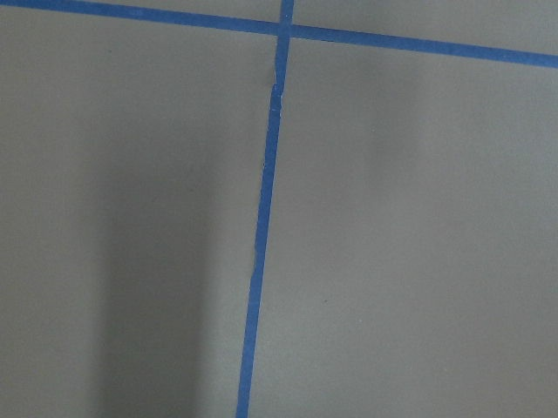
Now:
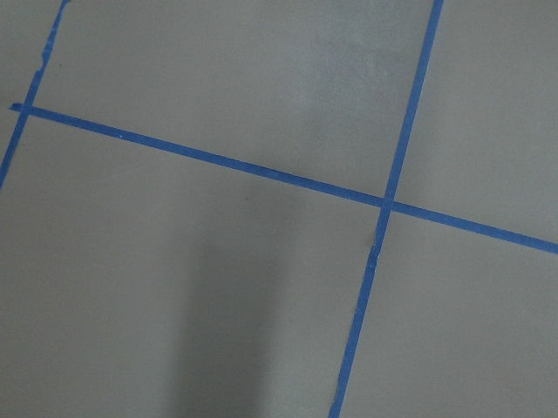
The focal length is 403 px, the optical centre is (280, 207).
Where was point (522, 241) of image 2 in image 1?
[449, 51]
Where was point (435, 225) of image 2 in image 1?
[345, 48]
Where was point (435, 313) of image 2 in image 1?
[356, 153]
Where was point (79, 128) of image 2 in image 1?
out of view
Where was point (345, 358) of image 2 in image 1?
[260, 220]
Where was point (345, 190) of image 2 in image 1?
[231, 19]
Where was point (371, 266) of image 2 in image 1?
[275, 109]
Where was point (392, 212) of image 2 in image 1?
[292, 39]
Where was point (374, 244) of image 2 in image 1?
[275, 82]
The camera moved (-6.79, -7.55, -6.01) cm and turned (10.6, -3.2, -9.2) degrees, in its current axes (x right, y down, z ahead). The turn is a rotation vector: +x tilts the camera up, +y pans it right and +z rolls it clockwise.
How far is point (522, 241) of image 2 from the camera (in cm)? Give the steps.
In image 1: (449, 51)
Lens distortion: small
Corrected for the turn = (449, 51) rotated by (-10.6, 3.2, 9.2) degrees = (484, 158)
Shift in y = 158 − 241 = -83 px
Pixels from centre = 158 − 207 = -49 px
Depth = (focal length × move down − pixels from centre × move ahead) / shift = (403 × (-7.55) − (-49) × (-6.01)) / (-83) = (-3042.65 − 294.49) / (-83) = -3337.14 / (-83) = 40.2 cm
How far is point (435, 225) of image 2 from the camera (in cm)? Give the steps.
In image 1: (345, 48)
Lens distortion: small
Corrected for the turn = (345, 48) rotated by (-10.6, 3.2, 9.2) degrees = (382, 141)
Shift in y = 141 − 225 = -84 px
Pixels from centre = 141 − 207 = -66 px
Depth = (focal length × move down − pixels from centre × move ahead) / shift = (403 × (-7.55) − (-66) × (-6.01)) / (-84) = (-3042.65 − 396.66) / (-84) = -3439.31 / (-84) = 40.9 cm
